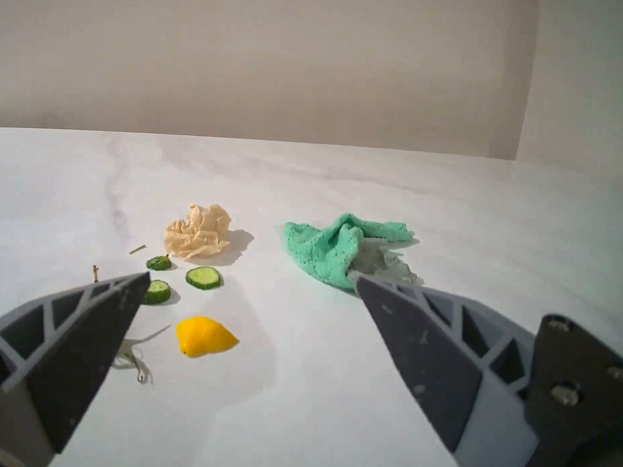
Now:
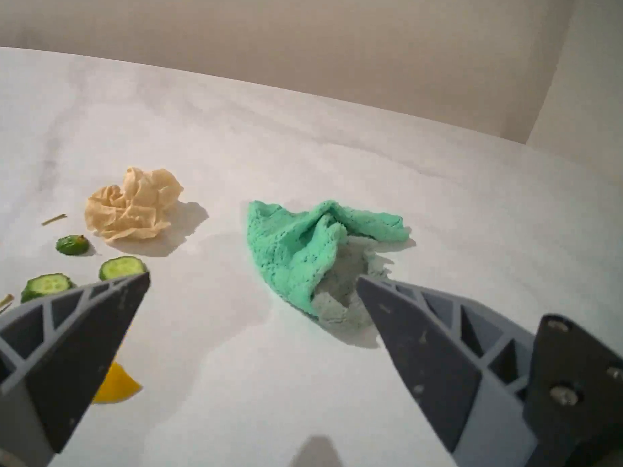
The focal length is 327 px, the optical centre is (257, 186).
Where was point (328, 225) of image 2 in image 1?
[348, 228]
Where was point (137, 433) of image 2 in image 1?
[243, 368]
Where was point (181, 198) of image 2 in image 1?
[230, 227]
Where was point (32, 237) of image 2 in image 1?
[125, 262]
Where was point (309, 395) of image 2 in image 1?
[357, 336]
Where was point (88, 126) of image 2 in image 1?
[136, 184]
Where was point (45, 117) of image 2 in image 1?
[97, 181]
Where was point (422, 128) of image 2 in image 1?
[414, 159]
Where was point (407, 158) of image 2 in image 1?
[404, 183]
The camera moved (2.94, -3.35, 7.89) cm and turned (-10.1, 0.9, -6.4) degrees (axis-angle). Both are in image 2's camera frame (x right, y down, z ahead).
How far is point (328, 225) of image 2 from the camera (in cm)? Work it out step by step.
Match in image 1: (348, 228)
Lens distortion: small
Corrected for the turn = (348, 228) rotated by (10.1, -0.9, 6.4) degrees = (340, 180)
Parallax in y = 180 - 225 = -45 px
Pixels from centre = 180 - 186 = -6 px
Depth = (focal length * move down - pixels from centre * move ahead) / parallax = (327 * (-3.35) - (-6) * 7.89) / (-45) = (-1095.45 - (-47.34)) / (-45) = -1048.11 / (-45) = 23.3 cm
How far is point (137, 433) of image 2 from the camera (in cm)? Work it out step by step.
Match in image 1: (243, 368)
Lens distortion: too large to triangulate
Depth by eye ≈ 12.5 cm
